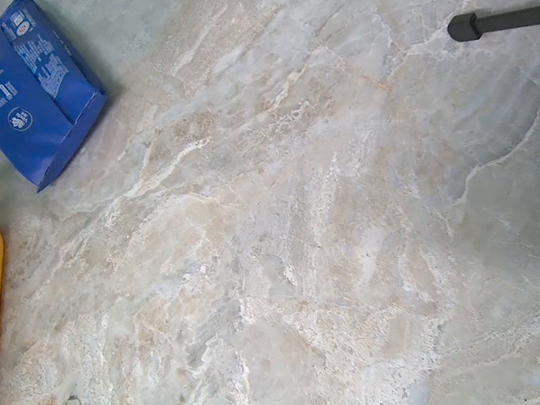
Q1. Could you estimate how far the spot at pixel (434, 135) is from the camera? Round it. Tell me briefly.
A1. In this image, the depth of the spot at pixel (434, 135) is roughly 23 cm.

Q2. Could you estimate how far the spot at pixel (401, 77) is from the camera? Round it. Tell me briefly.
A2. In this image, the depth of the spot at pixel (401, 77) is roughly 25 cm.

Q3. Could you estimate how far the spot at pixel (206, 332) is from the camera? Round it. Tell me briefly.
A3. In this image, the depth of the spot at pixel (206, 332) is roughly 27 cm.

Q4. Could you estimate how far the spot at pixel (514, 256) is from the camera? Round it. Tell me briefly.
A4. In this image, the depth of the spot at pixel (514, 256) is roughly 19 cm.

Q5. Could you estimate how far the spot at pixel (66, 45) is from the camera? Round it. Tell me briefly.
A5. In this image, the depth of the spot at pixel (66, 45) is roughly 42 cm.

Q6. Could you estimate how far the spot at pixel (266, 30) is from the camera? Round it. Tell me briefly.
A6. In this image, the depth of the spot at pixel (266, 30) is roughly 32 cm.

